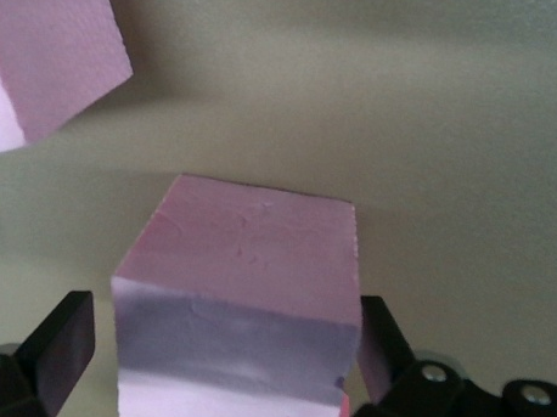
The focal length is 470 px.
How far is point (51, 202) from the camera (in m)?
0.185
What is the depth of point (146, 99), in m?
0.161
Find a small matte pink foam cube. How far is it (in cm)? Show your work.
Position in the image: (236, 289)
Edge pixels: (114, 302), (359, 302)
Size in the image = 359 - 114 = 245 px
Actual size: about 6.3 cm
Depth = focal length * actual size / size in the image = 470 * 6.3 / 245 = 12.1 cm
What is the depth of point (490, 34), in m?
0.137
